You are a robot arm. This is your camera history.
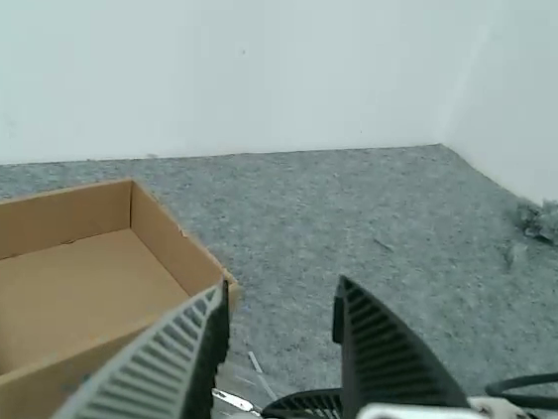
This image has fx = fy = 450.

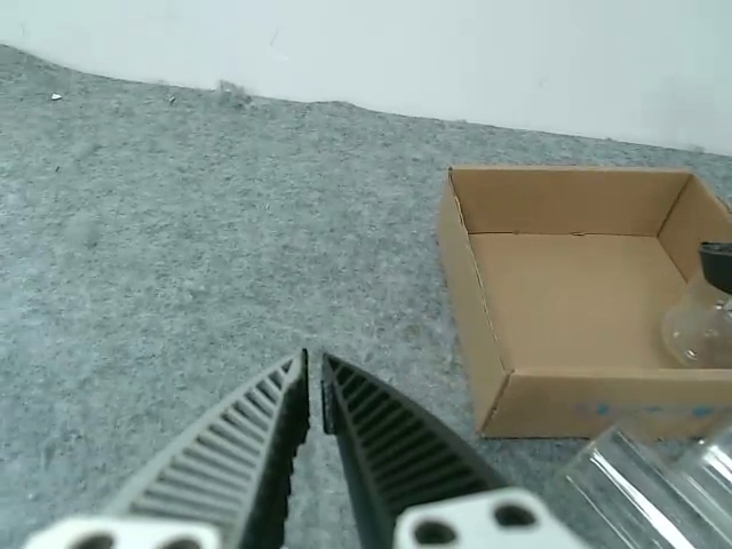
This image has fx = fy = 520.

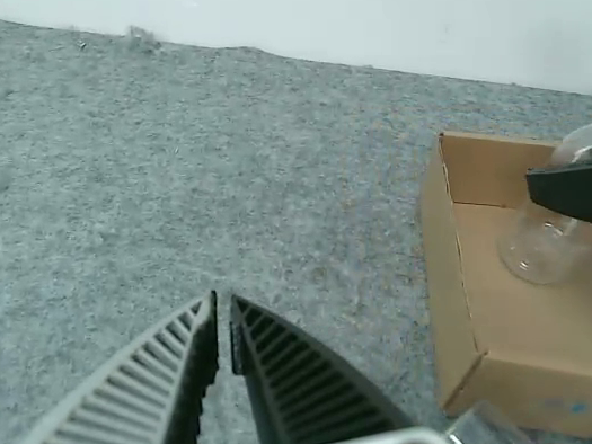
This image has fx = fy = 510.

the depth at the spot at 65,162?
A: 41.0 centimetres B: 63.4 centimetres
A
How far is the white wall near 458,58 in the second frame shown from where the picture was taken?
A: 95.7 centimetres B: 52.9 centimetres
B
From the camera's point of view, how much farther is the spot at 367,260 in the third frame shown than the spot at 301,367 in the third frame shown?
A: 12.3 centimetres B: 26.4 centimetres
B
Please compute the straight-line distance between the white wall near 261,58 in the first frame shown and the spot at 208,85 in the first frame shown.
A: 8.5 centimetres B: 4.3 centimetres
A
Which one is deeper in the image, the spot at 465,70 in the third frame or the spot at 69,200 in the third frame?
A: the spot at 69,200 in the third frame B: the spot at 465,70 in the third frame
B
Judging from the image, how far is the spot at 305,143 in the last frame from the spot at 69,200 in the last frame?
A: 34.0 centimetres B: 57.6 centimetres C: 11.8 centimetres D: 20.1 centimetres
D
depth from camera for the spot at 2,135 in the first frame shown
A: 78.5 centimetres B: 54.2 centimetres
B
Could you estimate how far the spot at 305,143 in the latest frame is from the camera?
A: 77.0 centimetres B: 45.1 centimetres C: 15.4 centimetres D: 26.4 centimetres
B
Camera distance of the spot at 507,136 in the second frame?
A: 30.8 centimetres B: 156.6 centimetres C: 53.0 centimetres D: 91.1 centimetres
C
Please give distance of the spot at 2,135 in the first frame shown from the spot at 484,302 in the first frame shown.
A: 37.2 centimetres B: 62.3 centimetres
B
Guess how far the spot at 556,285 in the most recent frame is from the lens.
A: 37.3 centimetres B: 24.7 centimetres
A
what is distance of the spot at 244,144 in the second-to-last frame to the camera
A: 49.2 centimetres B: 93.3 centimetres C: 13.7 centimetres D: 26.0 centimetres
A
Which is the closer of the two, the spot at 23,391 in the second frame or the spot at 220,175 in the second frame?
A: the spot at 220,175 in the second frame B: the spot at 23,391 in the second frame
B
